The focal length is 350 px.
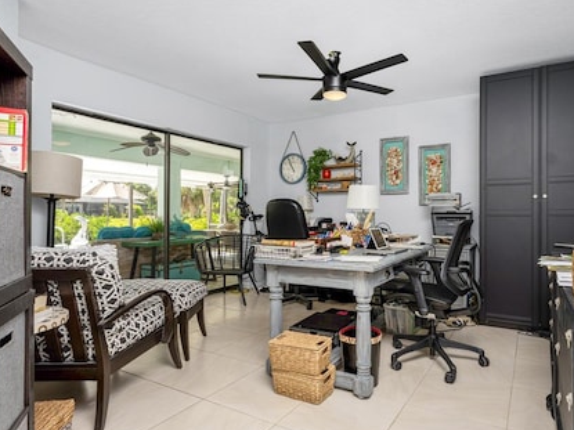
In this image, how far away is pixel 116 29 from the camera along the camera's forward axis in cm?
308

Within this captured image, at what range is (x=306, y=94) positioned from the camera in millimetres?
4425

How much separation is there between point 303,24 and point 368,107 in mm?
2339

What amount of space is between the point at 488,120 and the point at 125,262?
4.30m

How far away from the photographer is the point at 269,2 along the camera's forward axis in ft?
8.22

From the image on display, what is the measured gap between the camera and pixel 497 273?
10.9ft

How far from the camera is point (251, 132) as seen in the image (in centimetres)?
560

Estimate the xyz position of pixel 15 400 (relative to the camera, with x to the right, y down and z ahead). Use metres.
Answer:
(-0.83, 0.58, 1.23)

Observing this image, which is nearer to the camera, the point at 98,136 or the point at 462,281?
the point at 462,281

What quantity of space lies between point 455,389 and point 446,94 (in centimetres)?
348

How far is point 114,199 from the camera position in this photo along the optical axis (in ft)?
13.9

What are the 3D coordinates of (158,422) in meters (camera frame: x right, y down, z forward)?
(-0.68, 1.14, 2.06)

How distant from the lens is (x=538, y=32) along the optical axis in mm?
2583

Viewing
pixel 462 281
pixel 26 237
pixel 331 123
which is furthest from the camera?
pixel 331 123

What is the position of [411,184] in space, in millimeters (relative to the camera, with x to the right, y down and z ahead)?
(1720, -416, 4562)

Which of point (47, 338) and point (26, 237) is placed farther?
point (47, 338)

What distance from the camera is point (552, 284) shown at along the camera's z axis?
6.20ft

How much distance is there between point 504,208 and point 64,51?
4515 mm

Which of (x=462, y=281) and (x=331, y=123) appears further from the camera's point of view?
(x=331, y=123)

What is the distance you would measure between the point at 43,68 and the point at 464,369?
4355 mm

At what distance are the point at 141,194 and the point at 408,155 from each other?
3425 mm

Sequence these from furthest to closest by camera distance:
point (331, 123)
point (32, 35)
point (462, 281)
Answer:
point (331, 123) > point (32, 35) > point (462, 281)

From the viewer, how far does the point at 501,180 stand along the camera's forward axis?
10.8ft
